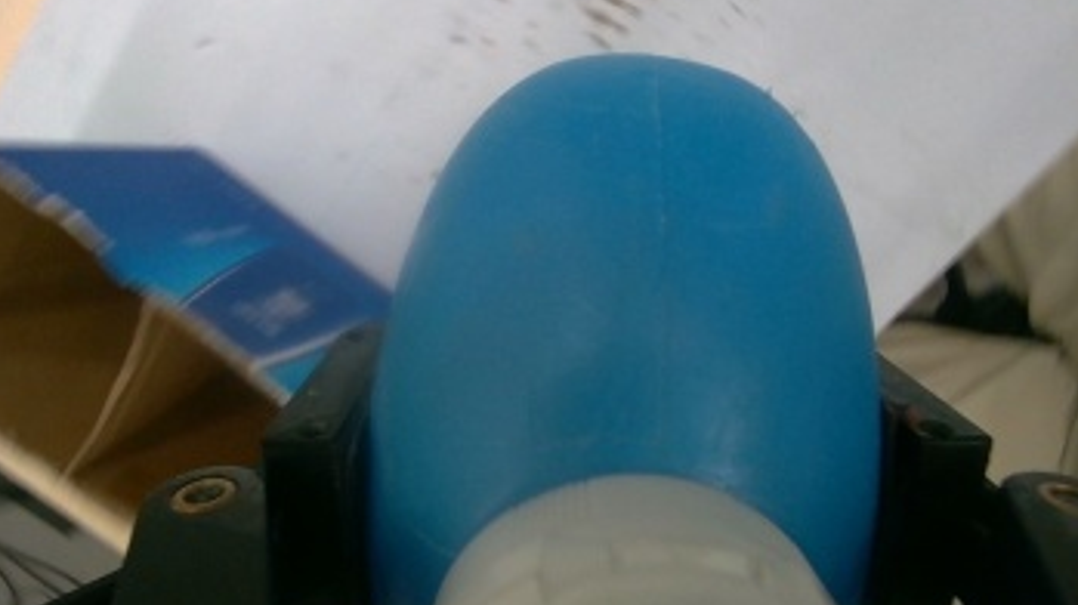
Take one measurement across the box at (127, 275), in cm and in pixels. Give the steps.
Physical span ≈ 18.3 cm
Edges: (3, 442), (212, 163)
Apparent span = sqrt((212 - 3)^2 + (442 - 163)^2) = 349 px
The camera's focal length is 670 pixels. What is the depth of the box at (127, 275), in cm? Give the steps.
Distance from the camera = focal length * physical span / apparent span = 670 * 18.3 / 349 = 35.1 cm
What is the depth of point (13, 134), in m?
0.42
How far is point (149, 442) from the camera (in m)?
0.33
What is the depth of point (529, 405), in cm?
7.0
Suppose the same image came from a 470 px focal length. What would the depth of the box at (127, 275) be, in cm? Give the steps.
Distance from the camera = focal length * physical span / apparent span = 470 * 18.3 / 349 = 24.6 cm
